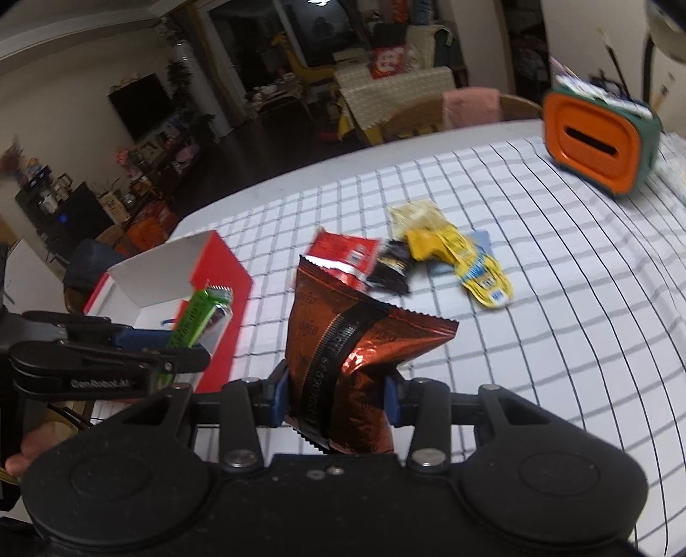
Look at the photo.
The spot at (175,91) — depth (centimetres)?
332.6
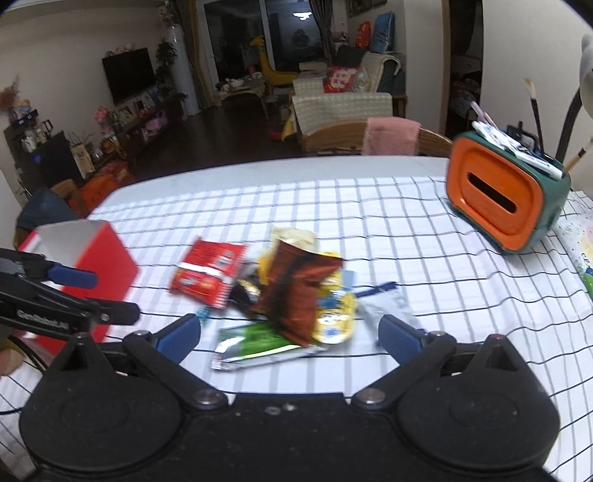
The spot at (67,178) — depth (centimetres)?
173.2
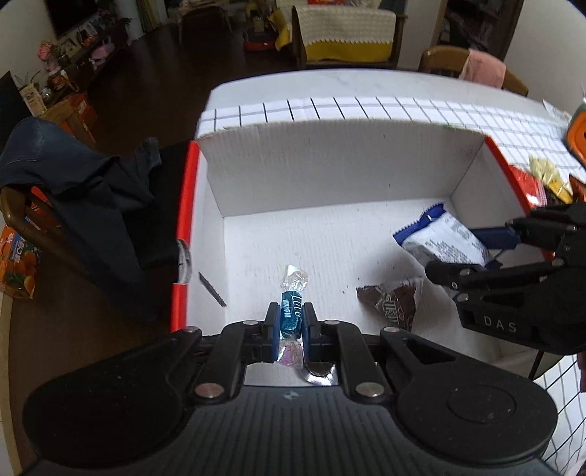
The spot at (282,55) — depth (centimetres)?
190.8
